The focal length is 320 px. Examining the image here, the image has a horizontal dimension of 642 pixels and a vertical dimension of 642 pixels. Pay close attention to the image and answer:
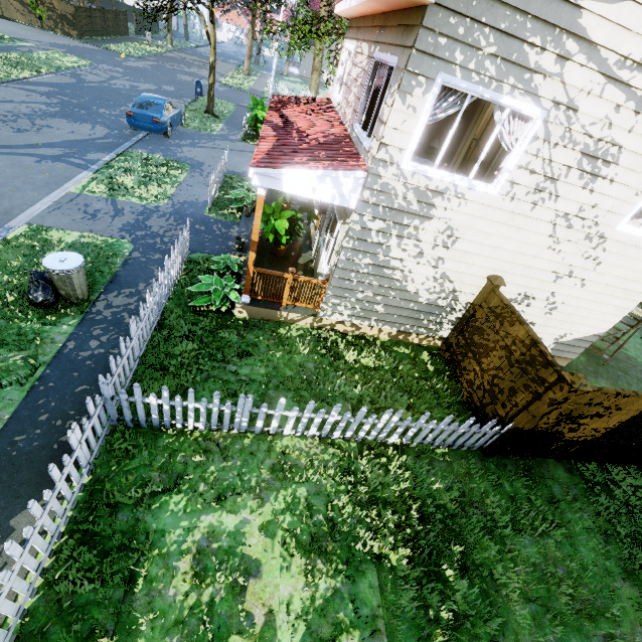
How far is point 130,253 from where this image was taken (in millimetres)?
8580

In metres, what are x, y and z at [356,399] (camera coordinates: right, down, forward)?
(0.75, 1.65, 6.74)

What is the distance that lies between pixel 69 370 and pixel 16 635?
3.60 m

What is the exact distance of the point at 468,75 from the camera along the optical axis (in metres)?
4.87

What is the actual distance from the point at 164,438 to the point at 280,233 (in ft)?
18.4

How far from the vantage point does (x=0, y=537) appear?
3.95 metres

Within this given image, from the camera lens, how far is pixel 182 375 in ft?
20.4

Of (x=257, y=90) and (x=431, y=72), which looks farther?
(x=257, y=90)

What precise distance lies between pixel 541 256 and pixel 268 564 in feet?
25.8

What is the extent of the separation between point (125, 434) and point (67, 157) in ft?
39.2

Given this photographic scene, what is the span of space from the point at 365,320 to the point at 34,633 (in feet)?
23.3

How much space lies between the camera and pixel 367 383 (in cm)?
709

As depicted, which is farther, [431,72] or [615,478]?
[615,478]

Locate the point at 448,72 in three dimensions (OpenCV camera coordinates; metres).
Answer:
(1.91, -3.72, 4.83)

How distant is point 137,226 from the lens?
31.4ft

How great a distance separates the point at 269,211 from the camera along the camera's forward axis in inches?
312

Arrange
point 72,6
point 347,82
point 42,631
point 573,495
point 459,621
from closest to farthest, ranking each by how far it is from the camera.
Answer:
point 42,631, point 459,621, point 573,495, point 347,82, point 72,6

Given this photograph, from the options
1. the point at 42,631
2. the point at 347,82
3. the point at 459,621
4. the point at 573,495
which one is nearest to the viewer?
the point at 42,631

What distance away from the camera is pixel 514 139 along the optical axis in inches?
222

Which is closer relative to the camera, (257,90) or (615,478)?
(615,478)

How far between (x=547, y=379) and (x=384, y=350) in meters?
3.52

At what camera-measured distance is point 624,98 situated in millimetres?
5192

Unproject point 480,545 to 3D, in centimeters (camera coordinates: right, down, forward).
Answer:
(262, 370, 529)
